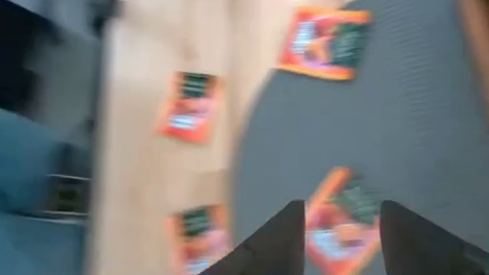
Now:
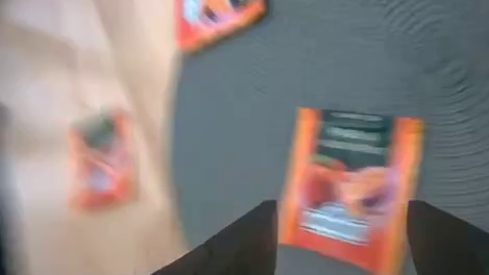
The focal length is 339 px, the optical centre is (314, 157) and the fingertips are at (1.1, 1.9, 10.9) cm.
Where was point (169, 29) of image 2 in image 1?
[276, 44]
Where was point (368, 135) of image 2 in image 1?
[369, 200]
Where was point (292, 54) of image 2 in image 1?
[351, 121]
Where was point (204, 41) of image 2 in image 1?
[296, 71]
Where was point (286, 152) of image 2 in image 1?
[317, 183]
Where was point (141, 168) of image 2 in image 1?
[217, 125]
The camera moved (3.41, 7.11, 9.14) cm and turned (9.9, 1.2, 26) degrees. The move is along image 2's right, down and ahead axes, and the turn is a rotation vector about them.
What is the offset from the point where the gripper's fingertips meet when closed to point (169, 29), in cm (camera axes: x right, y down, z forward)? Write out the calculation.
Same point in image 1: (276, 44)
Lens distortion: small
With the camera's turn undone = (276, 44) rotated by (-9.9, -1.2, -26) degrees = (239, 132)
Parallax in y = 132 − 29 = 103 px
Pixels from centre = 132 − 157 = -25 px
Depth = (focal length × move down − pixels from centre × move ahead) ÷ parallax = (339 × 7.11 − (-25) × 9.14) ÷ 103 = (2410.29 − (-228.5)) ÷ 103 = 2638.79 ÷ 103 = 25.6 cm
Right of the camera = (x − centre x) × depth ÷ focal length = (169 − 314) × 25.6 ÷ 339 = -10.9 cm
Down from the camera = (y − centre y) × depth ÷ focal length = (29 − 157) × 25.6 ÷ 339 = -9.7 cm
Offset = (right, down, depth) − fingertips = (-10.9, -9.7, 25.6) − (1.1, 1.9, 10.9) = (-12.0, -11.6, 14.7) cm
Between the fingers? no
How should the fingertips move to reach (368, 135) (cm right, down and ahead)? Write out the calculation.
Same point in image 1: (369, 200)
Lens distortion: small
With the camera's turn undone = (369, 200) rotated by (-9.9, -1.2, -26) degrees = (390, 231)
Parallax in y = 231 − 135 = 96 px
Pixels from centre = 231 − 157 = 74 px
Depth = (focal length × move down − pixels from centre × move ahead) ÷ parallax = (339 × 7.11 − 74 × 9.14) ÷ 96 = (2410.29 − 676.36) ÷ 96 = 1733.93 ÷ 96 = 18.1 cm
Right of the camera = (x − centre x) × depth ÷ focal length = (368 − 314) × 18.1 ÷ 339 = 2.9 cm
Down from the camera = (y − centre y) × depth ÷ focal length = (135 − 157) × 18.1 ÷ 339 = -1.2 cm
Offset = (right, down, depth) − fingertips = (2.9, -1.2, 18.1) − (1.1, 1.9, 10.9) = (1.8, -3.1, 7.2) cm
Between the fingers? no
